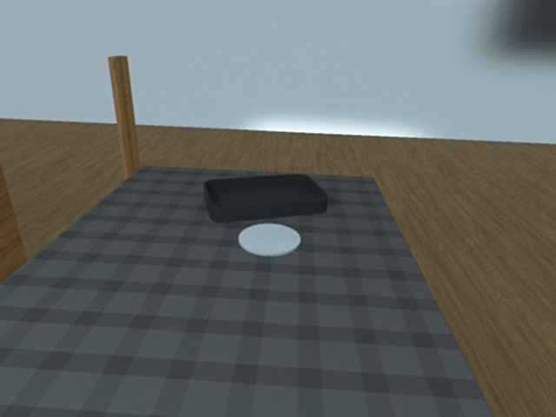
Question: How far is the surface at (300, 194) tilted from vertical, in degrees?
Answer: 90°

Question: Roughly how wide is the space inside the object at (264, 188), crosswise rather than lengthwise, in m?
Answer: 0.127m

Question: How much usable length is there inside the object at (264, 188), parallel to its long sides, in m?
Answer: 0.203m

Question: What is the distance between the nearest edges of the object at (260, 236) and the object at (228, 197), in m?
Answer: 0.025m

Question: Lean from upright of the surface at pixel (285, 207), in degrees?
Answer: 1°

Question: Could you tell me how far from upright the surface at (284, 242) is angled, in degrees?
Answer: 90°

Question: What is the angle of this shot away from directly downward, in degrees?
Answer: 66°

